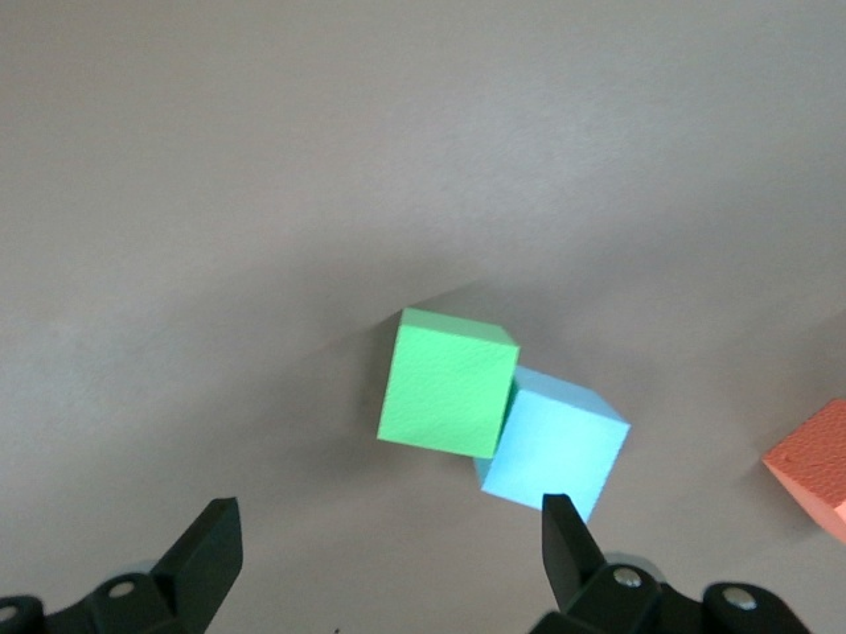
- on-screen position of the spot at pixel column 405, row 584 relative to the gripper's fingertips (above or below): below
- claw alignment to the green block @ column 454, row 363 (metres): right by 0.025, up by 0.027
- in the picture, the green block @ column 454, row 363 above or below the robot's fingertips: above
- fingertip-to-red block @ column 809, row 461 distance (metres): 0.270
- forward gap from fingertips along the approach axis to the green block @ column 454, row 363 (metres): 0.093
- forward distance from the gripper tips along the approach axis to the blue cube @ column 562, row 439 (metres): 0.097
